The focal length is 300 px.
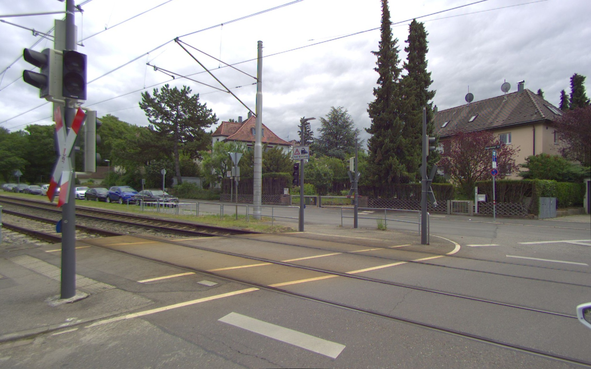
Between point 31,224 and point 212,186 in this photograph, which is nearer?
point 31,224

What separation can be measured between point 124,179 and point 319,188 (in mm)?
30955

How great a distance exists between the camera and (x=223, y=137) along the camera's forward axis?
130 feet

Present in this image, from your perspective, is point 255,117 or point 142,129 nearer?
point 255,117

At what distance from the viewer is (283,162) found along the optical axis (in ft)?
107

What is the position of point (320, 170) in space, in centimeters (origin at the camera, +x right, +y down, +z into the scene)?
(240, -163, 3212)

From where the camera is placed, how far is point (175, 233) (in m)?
9.42

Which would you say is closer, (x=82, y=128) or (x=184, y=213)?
(x=82, y=128)

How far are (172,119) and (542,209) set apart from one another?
1647 inches

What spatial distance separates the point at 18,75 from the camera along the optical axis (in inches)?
151

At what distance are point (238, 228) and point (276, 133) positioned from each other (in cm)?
3320

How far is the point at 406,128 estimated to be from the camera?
22638 millimetres

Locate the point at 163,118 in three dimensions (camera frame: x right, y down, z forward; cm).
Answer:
(-1876, -921, 4241)

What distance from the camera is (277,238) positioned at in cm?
888

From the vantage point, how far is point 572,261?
681cm

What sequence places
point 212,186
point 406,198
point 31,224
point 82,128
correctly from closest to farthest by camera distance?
point 82,128 → point 31,224 → point 406,198 → point 212,186

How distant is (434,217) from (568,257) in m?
10.7

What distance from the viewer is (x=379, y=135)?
2228 centimetres

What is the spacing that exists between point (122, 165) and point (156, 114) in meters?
16.5

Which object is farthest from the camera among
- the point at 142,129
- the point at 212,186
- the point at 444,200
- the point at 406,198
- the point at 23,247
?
the point at 142,129

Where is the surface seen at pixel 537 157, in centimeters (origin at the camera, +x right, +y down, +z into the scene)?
(1667, -197, 2106)

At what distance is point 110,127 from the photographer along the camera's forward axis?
2607 inches

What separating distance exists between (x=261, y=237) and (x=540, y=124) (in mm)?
29856
